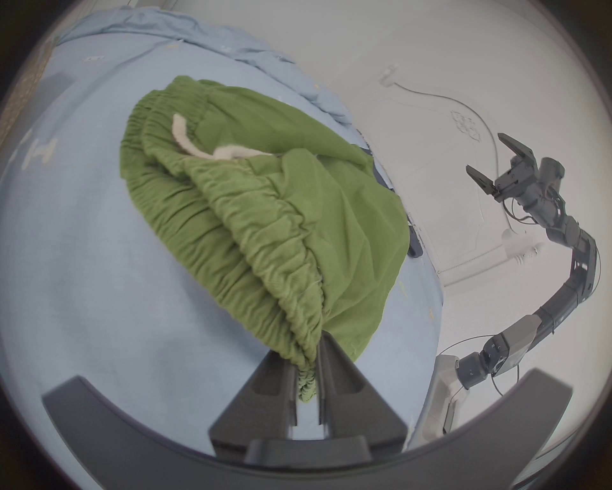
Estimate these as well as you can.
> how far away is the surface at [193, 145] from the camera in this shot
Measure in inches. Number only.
3.0
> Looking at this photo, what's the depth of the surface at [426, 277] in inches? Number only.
18.8
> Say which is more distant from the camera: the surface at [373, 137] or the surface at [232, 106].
surface at [373, 137]
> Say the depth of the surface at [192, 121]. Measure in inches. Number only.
2.9
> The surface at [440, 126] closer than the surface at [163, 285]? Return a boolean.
false
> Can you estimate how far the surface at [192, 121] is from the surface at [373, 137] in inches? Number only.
45.5
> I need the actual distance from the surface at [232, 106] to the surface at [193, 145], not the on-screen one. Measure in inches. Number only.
1.6
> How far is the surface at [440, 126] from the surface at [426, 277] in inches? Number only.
32.5
